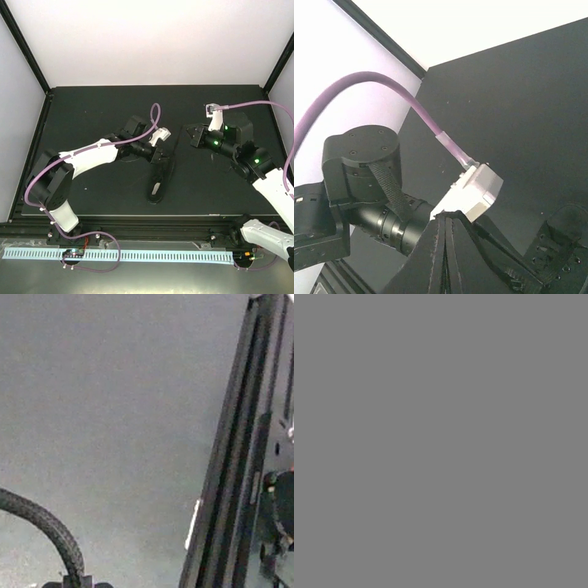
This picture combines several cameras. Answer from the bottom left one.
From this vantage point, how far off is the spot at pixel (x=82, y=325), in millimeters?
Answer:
Close to 340 mm.
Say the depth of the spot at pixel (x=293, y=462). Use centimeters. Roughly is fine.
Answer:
Around 48 cm.
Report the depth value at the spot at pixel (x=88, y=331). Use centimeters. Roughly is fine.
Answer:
The camera is 34 cm from the spot at pixel (x=88, y=331).
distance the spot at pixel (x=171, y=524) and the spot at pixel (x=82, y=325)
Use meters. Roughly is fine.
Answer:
The distance is about 0.15 m.
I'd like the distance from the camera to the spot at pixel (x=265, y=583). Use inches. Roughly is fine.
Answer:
The spot at pixel (x=265, y=583) sits about 15 in away.
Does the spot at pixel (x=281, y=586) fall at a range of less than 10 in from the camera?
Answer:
no
